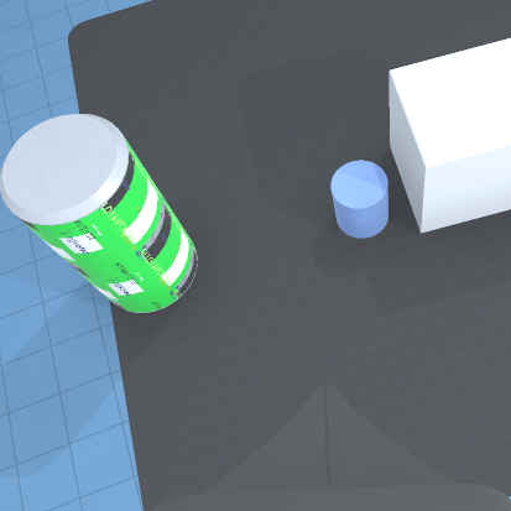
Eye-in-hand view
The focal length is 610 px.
1. Along the approach axis, how far is the cylinder @ column 360, row 198 ahead of the jaws? Answer in a sentence.
That'd be 0.214 m.
2. Which is closer to your fingertips, the can @ column 99, row 210 or the spot at column 83, row 432? Answer in a sentence.
The can @ column 99, row 210 is the closer one.
3. Sideways adjustment for the cylinder @ column 360, row 198? Reply in plain English.
Roughly 0.025 m to the right for the cylinder @ column 360, row 198.
4. Along the tool's pointing axis, how far past the tip is the box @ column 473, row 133? Tell me briefly.
0.190 m.
5. Tell me how far the end effector's fingertips are from the spot at column 318, row 364. Tell me briefly.
Roughly 0.196 m.
